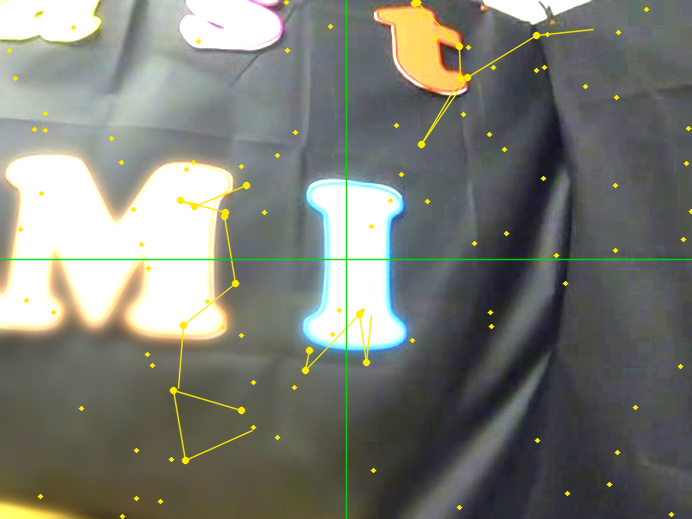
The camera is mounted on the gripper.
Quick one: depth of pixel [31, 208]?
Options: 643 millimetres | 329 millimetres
643 millimetres
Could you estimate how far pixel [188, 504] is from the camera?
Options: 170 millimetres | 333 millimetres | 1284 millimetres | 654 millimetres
654 millimetres
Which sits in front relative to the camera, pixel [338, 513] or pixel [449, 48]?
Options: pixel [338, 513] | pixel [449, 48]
pixel [338, 513]
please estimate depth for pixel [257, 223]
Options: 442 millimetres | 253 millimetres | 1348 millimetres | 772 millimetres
772 millimetres
